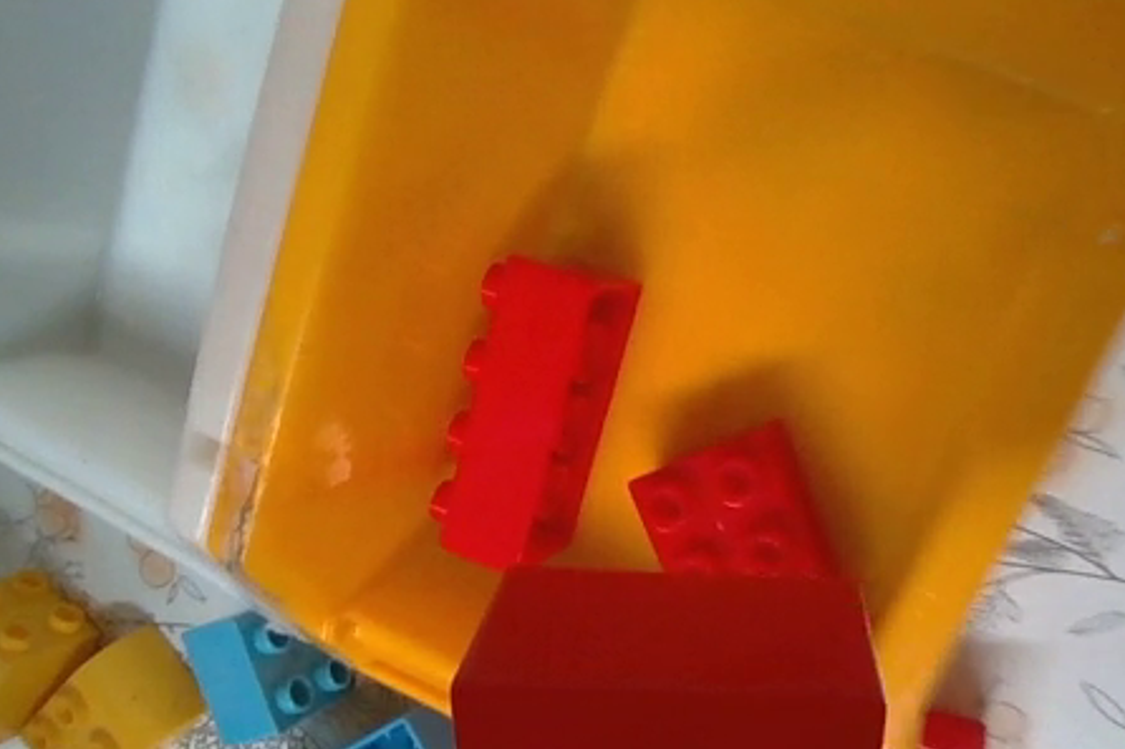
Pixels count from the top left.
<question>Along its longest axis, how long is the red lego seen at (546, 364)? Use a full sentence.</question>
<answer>In real life, the red lego seen at (546, 364) is about 63 mm long.</answer>
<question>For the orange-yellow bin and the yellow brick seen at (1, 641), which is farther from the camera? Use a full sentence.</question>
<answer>Measured from the camera, the farther of the orange-yellow bin and the yellow brick seen at (1, 641) is the yellow brick.</answer>
